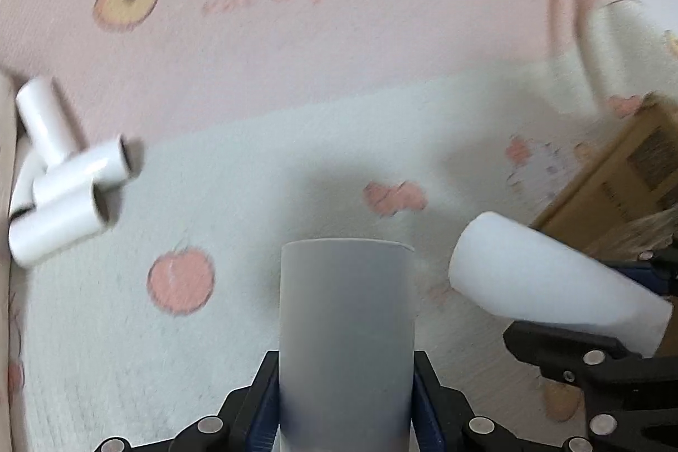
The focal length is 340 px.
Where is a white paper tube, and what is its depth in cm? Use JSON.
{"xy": [346, 293], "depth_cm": 9.1}
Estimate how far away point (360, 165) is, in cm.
30.6
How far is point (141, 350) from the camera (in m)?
0.210
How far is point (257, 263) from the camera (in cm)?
25.3
